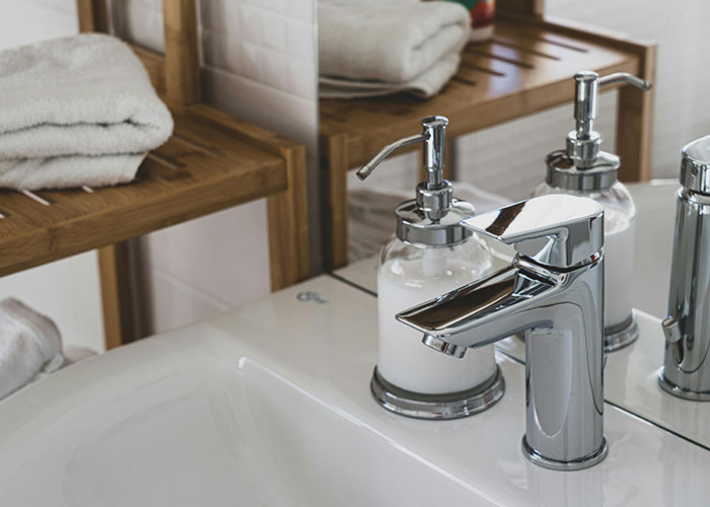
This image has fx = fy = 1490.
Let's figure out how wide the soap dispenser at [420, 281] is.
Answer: Approximately 7.4 centimeters.
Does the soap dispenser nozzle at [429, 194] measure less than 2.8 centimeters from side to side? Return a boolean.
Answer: false
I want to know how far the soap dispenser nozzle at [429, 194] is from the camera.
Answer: Approximately 90.3 centimeters.
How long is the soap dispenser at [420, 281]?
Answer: close to 18.7 centimeters
